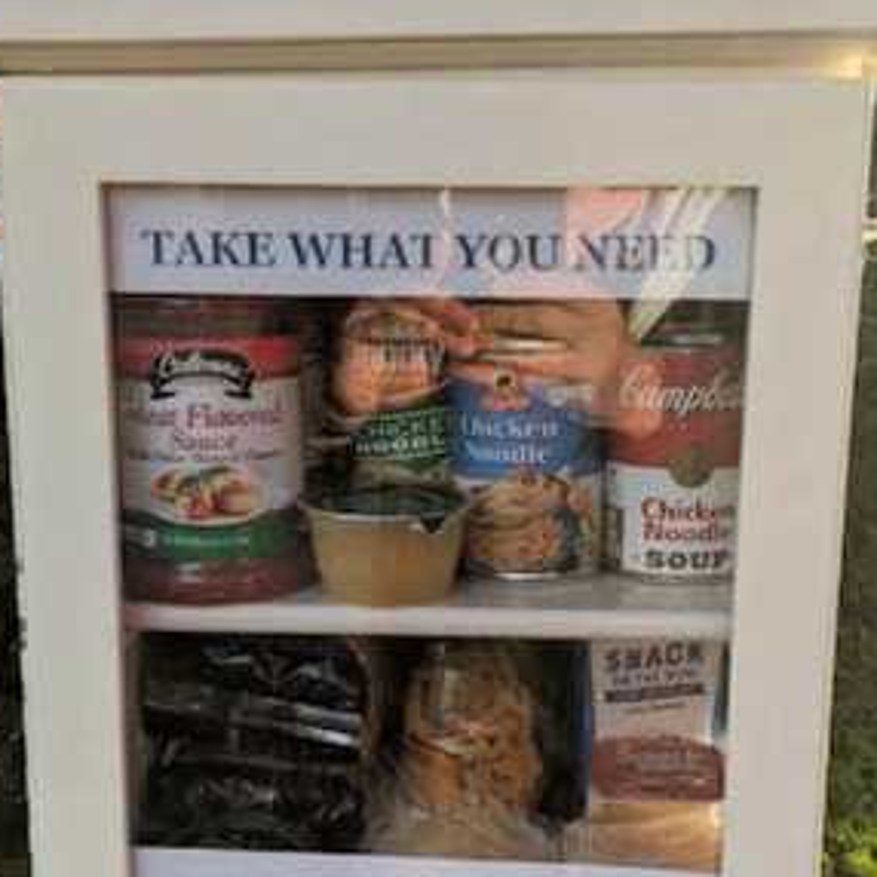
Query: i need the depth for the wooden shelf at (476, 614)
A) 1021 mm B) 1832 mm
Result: A
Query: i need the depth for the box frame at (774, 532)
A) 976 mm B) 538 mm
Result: A
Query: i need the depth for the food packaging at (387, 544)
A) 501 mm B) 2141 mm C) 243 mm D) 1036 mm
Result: D
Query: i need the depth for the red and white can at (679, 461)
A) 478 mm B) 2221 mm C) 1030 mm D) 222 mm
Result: C
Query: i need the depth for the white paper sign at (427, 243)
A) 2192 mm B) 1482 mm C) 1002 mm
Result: C
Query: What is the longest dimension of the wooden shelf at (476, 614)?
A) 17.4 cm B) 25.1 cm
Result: B
